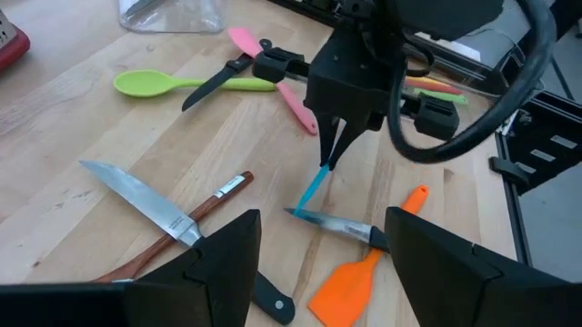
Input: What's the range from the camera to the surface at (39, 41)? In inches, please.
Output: Approx. 13.7 in.
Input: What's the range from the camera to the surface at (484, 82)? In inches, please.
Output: Approx. 20.8 in.
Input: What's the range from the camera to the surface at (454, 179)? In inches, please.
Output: Approx. 15.0 in.
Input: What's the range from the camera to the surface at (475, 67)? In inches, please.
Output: Approx. 21.2 in.
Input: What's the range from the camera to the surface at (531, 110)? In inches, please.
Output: Approx. 21.2 in.
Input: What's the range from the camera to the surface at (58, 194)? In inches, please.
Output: Approx. 9.7 in.
